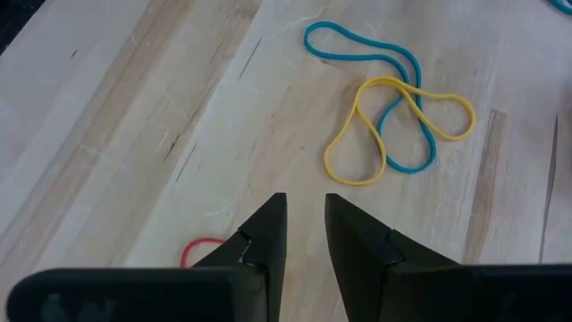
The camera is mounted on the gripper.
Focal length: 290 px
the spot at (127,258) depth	159 mm.
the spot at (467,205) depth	177 mm.
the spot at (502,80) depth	203 mm.
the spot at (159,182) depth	172 mm.
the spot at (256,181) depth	175 mm.
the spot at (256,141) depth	182 mm.
